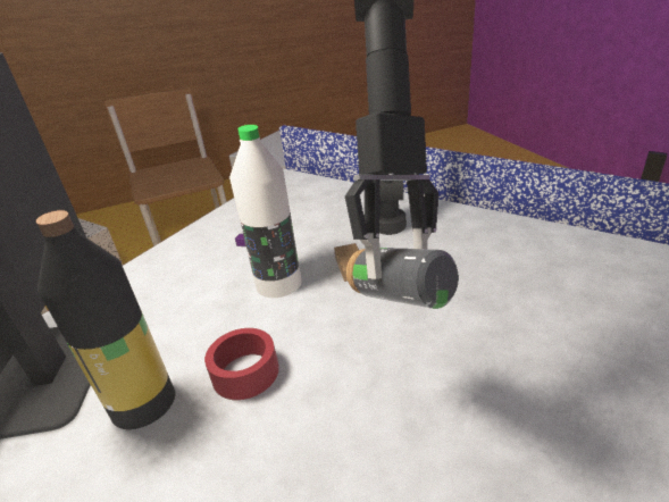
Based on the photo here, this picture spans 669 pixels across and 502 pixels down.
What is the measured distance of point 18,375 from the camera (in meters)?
0.769

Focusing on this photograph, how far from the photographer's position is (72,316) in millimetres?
556

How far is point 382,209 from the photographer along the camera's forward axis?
1013mm

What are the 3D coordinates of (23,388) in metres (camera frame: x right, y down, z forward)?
(-0.459, 0.205, 0.744)

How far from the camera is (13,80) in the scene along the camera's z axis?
794 mm

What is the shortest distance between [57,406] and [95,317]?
0.778ft

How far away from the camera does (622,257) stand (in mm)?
875

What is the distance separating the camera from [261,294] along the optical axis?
888mm

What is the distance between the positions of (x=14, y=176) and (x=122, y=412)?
0.408 metres

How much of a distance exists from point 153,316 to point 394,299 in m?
0.536

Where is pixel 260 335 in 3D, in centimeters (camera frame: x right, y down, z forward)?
(-11.1, 13.0, 72.9)

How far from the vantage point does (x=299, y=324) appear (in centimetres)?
81.2

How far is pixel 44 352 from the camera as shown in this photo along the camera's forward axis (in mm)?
739

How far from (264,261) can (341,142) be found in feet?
1.792

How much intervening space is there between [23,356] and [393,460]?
1.789ft

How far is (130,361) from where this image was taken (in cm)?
61.5

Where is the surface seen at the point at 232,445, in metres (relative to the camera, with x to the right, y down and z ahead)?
(-0.132, 0.256, 0.629)

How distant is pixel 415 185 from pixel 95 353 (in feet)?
1.419
